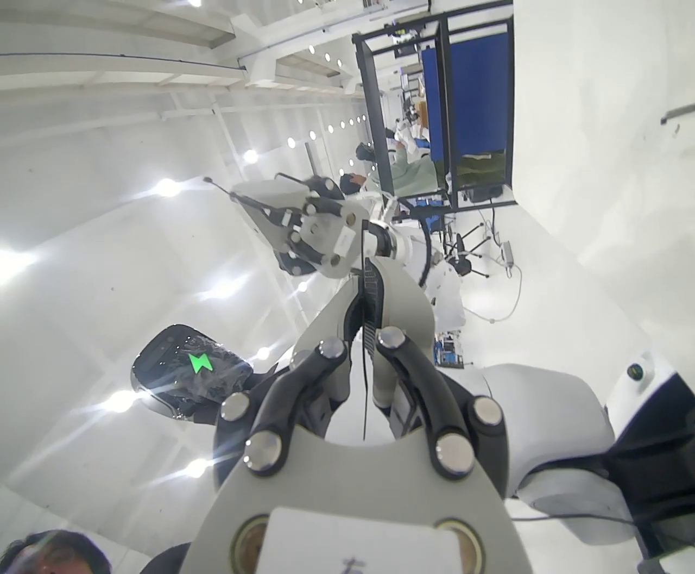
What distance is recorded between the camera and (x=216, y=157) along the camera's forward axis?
4.324m

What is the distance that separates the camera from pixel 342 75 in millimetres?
6685

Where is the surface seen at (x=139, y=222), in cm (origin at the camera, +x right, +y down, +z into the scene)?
(-289.0, -72.1, 334.9)

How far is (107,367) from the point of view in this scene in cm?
298.1

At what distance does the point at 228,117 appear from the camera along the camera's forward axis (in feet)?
14.771

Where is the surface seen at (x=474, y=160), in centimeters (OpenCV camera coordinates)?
(77.6, -73.1, 164.3)

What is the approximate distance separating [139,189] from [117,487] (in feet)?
12.814

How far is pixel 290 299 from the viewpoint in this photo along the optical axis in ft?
17.897

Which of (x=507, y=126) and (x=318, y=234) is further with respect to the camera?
(x=507, y=126)

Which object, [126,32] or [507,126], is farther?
[126,32]

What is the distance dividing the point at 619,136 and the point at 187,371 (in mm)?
773

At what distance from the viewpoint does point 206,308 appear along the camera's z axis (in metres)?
4.027

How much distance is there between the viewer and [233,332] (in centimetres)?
437.4

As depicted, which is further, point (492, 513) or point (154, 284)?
point (154, 284)

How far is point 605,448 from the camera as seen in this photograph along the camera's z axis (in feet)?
1.228

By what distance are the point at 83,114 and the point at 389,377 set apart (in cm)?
478.9

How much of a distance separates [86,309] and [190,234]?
5.327 ft
